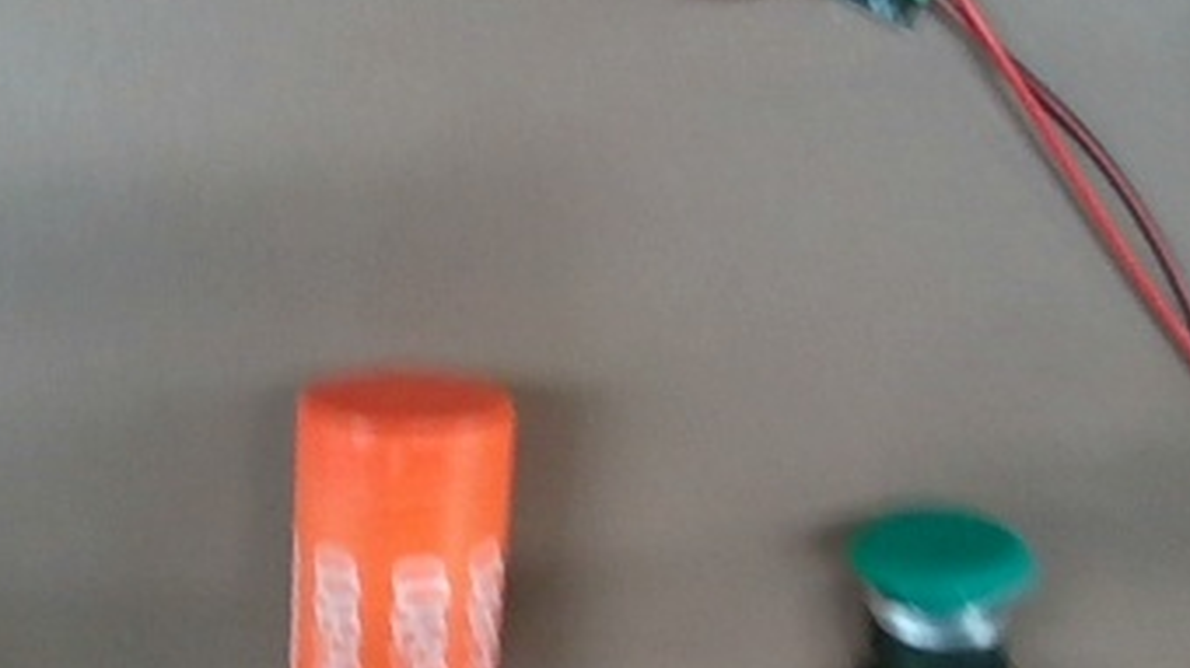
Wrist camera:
### The gripper is over the green button at pixel (943, 561) and must go to the orange cylinder at pixel (404, 449). Which way across the image should it move, right or left?
Left.

### If the orange cylinder at pixel (404, 449) and the green button at pixel (943, 561) traded places in a tray, with the orange cylinder at pixel (404, 449) moving to where the green button at pixel (943, 561) is, which way in the image would the orange cylinder at pixel (404, 449) move, left or right?
Right.

